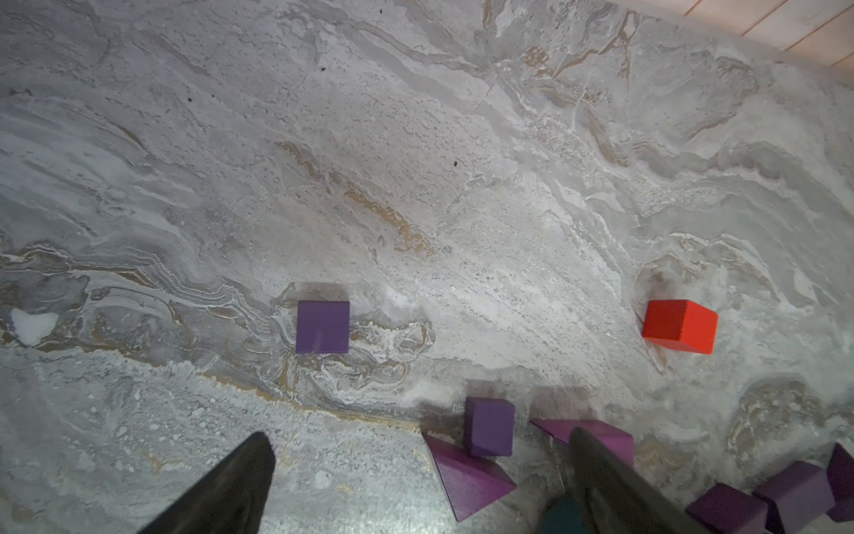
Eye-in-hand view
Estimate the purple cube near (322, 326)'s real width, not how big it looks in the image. 30 mm
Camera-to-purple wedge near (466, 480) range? 169 mm
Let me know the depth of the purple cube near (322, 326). 177 mm
